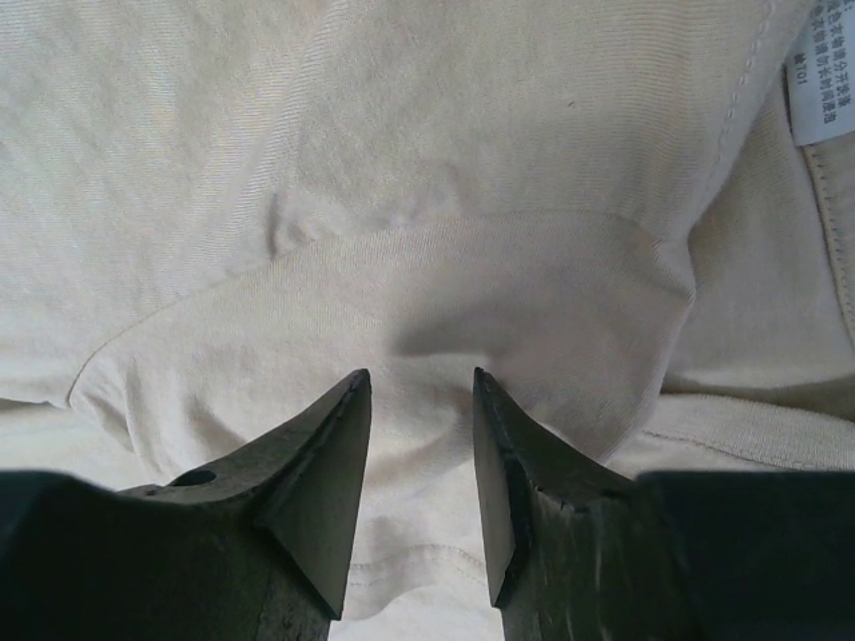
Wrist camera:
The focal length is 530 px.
How far in front of the end effector tip, along its axis, is the small white label at pixel (x=820, y=59)?

~2.4 cm

Relative to the TCP, is the cloth at pixel (x=269, y=199) off to the right? Answer yes or no.

No

Find the left/right offset of the small white label at pixel (x=820, y=59) relative to the tips of the gripper.

8.1 cm to the right

